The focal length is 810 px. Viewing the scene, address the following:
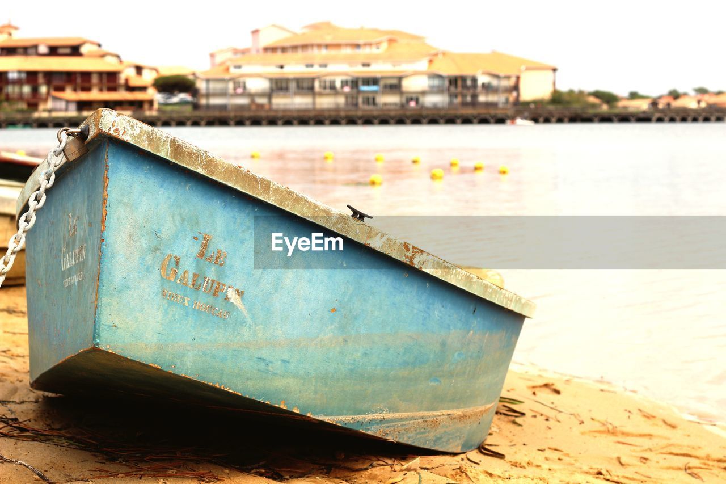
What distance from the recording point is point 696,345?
7.04 metres

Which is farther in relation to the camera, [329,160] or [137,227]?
[329,160]

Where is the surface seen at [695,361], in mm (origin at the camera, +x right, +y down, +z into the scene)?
(2740, 988, 6645)

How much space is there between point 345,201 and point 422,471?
1477 cm

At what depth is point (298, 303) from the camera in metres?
3.56

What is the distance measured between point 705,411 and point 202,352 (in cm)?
386

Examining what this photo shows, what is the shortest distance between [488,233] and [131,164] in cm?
1046

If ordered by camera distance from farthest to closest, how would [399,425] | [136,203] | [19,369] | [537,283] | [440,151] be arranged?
[440,151] > [537,283] > [19,369] > [399,425] > [136,203]

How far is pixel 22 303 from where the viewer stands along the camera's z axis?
282 inches

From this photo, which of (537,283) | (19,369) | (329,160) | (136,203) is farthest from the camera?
(329,160)

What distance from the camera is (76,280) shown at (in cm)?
342

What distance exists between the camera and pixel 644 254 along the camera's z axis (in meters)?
11.1

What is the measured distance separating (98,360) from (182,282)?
49 centimetres

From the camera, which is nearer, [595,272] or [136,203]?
[136,203]

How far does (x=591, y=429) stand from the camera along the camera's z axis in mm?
5129

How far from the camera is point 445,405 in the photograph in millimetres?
4227

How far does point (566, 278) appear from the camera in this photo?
9539 mm

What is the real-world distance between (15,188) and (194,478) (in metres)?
5.40

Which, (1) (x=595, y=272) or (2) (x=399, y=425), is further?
(1) (x=595, y=272)

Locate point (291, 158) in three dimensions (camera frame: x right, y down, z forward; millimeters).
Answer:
(-3285, -3874, 37156)

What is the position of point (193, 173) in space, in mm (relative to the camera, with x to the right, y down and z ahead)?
(-689, -276, 3266)

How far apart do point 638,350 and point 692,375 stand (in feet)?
2.26

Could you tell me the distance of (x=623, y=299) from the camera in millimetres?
8586
